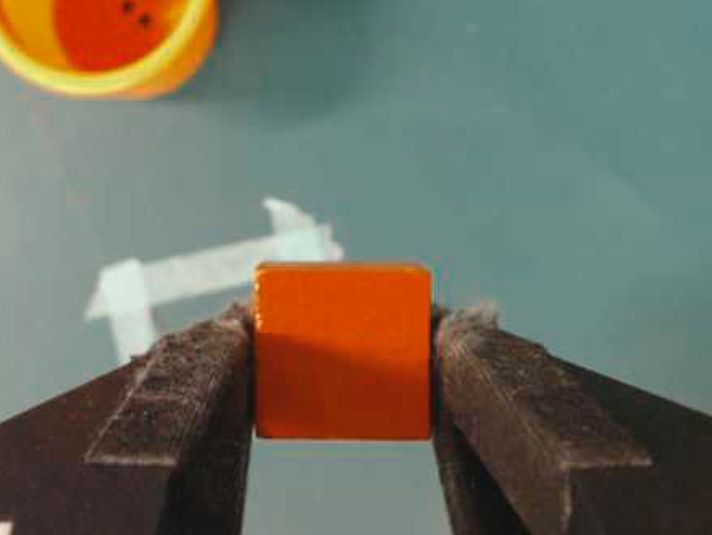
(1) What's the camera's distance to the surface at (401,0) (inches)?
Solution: I'd estimate 10.1 inches.
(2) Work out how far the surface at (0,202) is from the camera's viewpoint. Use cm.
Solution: The camera is 25.8 centimetres from the surface at (0,202).
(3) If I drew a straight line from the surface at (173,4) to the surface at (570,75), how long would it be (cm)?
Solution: Best guess: 9.7 centimetres.
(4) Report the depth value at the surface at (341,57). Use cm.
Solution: It's about 25.6 centimetres away.
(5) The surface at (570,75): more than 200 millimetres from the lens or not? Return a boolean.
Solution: true
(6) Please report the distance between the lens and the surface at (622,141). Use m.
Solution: About 0.260 metres.
